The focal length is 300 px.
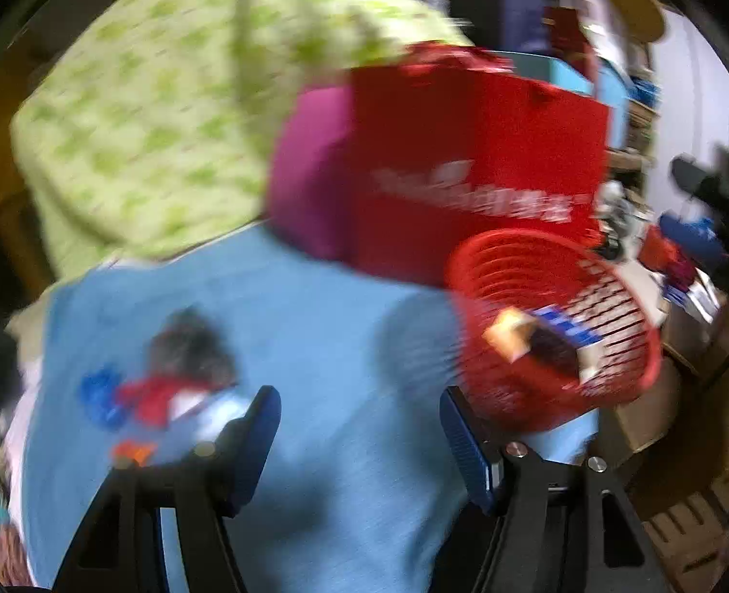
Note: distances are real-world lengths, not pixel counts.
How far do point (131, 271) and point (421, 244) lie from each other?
2.273ft

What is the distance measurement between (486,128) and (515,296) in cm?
22.0

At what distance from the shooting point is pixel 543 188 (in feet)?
0.938

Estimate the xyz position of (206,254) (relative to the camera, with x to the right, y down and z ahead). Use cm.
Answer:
(-38.9, -10.8, 65.7)

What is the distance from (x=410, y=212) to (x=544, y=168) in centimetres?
18.2

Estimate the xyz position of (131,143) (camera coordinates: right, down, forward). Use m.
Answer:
(-0.763, -0.527, 0.655)

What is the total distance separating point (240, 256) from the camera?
2.044 feet

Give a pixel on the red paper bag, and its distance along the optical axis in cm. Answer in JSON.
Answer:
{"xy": [475, 177], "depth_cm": 29.9}

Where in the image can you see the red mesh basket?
[552,331]

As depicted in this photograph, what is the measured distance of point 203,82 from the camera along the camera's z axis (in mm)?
691

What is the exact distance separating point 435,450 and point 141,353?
0.479m

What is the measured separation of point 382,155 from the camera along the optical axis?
34.0 centimetres

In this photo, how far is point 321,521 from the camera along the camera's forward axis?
0.208 metres

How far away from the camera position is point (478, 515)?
0.195 meters

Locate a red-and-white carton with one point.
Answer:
(509, 334)

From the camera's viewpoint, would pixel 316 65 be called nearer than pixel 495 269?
No

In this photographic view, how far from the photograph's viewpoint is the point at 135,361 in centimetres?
38.3

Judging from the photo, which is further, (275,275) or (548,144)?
(275,275)

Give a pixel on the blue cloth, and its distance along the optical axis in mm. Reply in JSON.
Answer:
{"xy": [340, 351], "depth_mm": 377}

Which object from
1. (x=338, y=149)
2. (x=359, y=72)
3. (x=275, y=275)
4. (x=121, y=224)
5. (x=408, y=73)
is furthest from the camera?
(x=121, y=224)

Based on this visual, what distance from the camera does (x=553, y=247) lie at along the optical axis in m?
0.317
